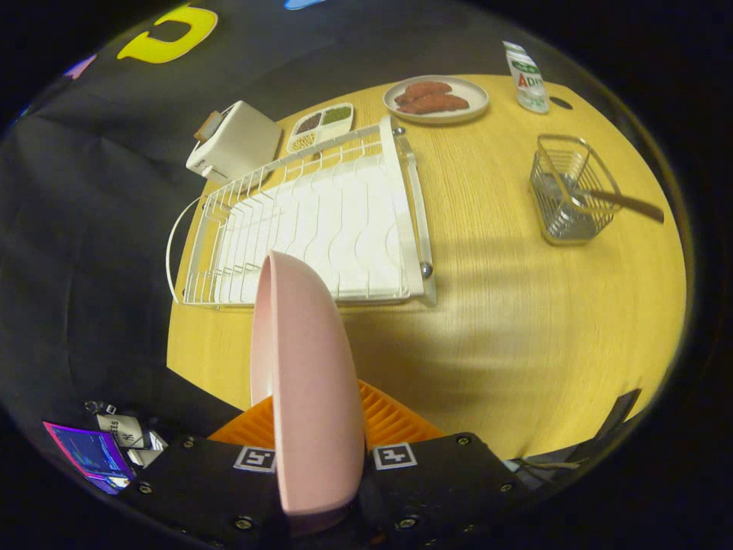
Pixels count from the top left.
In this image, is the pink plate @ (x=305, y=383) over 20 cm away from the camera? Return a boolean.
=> false
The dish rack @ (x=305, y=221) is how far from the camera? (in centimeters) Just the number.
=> 37.3
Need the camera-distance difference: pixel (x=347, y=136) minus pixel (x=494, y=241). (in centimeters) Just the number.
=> 3.9
